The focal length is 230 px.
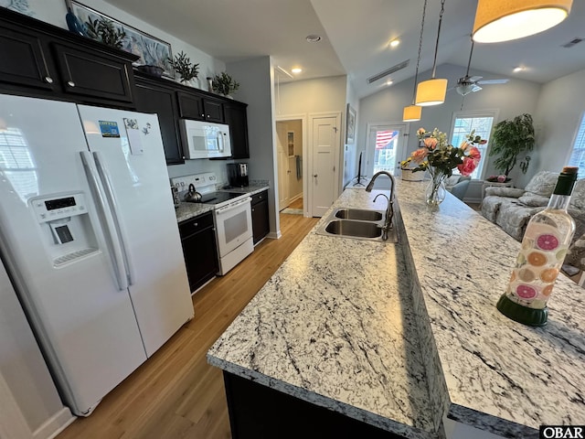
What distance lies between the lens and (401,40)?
335 cm

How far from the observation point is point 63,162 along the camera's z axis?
44.5 inches

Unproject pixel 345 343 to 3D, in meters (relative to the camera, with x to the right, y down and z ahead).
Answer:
(0.16, 0.38, 0.70)

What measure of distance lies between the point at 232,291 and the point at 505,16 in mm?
2692

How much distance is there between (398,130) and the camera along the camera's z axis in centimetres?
621

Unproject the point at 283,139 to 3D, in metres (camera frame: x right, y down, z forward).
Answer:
(-0.21, -1.90, 5.47)

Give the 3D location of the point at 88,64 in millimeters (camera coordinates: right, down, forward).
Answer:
(-1280, -971, 1445)

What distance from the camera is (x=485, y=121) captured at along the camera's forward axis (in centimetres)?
569

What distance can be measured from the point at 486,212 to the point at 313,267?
4907 mm

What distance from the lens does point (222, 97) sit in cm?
293

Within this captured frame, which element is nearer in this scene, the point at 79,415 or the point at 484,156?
the point at 79,415

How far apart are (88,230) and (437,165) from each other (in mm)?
2244

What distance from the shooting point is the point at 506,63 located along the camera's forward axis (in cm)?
477

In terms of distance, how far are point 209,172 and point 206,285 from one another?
1.51 m

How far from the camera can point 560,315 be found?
597 millimetres

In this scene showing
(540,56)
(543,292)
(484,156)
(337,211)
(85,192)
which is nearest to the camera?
(543,292)

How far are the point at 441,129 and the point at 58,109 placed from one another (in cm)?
708

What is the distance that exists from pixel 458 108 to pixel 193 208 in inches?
263

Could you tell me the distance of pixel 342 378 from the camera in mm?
605

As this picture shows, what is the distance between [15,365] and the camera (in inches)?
43.0

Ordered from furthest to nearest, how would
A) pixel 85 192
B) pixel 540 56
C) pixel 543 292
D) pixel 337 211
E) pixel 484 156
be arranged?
pixel 484 156 → pixel 540 56 → pixel 337 211 → pixel 85 192 → pixel 543 292

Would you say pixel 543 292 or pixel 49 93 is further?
pixel 49 93

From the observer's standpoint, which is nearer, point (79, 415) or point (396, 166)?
point (79, 415)
